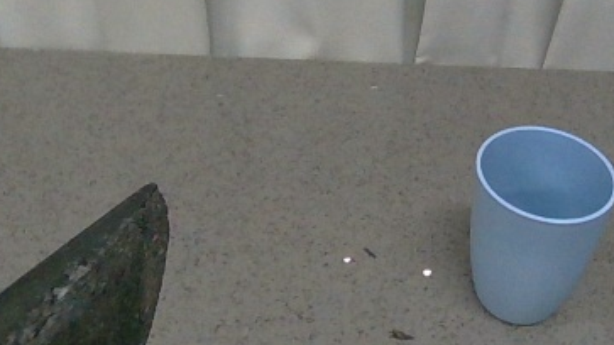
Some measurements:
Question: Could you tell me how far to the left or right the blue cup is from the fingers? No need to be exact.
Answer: I'd say 72 millimeters right.

